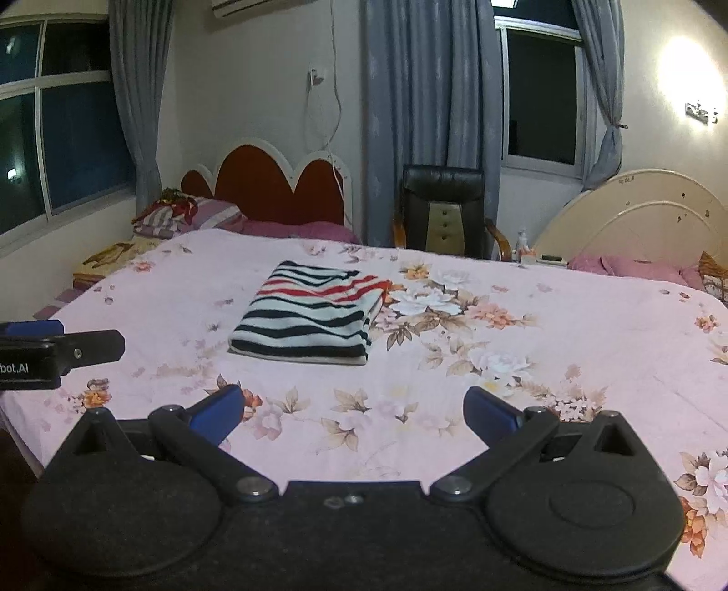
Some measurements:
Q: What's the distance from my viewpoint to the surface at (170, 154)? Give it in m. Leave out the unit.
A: 2.10
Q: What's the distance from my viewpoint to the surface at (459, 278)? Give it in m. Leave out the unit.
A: 0.74
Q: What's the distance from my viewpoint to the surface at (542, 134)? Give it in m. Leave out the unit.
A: 1.58
